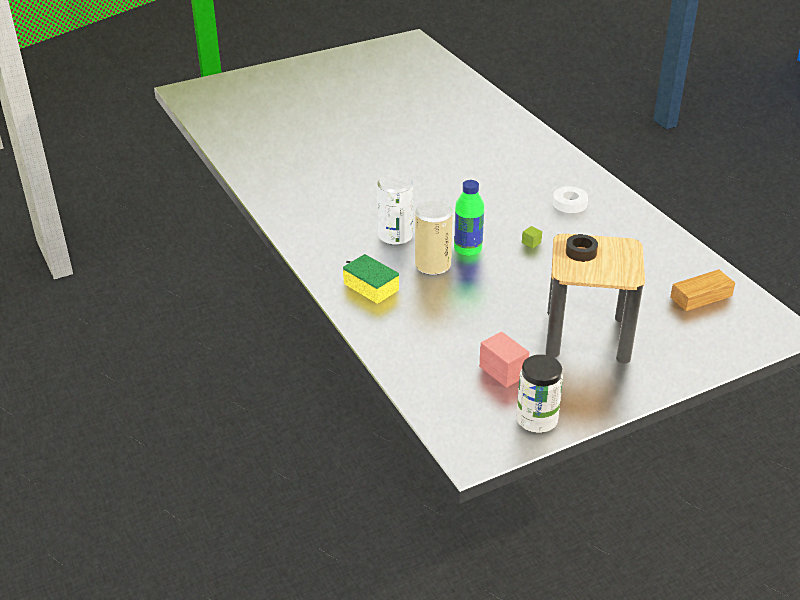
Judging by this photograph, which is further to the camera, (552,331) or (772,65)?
(772,65)

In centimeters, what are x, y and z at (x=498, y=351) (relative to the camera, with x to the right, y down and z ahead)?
(15.6, 8.2, 168.9)

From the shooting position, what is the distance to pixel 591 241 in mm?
1708

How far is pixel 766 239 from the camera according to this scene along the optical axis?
3.449 meters

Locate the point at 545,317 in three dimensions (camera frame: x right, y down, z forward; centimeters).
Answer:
(25.1, 3.0, 183.8)

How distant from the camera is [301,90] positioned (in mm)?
2521

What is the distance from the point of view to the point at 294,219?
6.837ft

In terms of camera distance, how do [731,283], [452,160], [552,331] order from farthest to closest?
[452,160], [731,283], [552,331]

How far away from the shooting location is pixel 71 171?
3.807m

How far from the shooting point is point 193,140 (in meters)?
2.339

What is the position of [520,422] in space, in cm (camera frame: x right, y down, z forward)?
(18.3, 18.6, 161.8)

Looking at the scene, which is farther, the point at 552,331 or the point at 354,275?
the point at 354,275

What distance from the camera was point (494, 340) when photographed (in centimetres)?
171.0

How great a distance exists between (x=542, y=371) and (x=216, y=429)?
1411 mm

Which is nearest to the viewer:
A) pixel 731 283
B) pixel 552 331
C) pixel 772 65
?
pixel 552 331

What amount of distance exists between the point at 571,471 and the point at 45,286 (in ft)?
5.572

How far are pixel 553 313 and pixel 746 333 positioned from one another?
1.170 ft

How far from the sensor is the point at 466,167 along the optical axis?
223.7cm

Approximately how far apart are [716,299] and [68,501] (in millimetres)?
1608

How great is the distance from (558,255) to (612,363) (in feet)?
0.659

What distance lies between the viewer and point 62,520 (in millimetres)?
2533

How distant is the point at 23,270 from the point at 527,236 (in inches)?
76.65
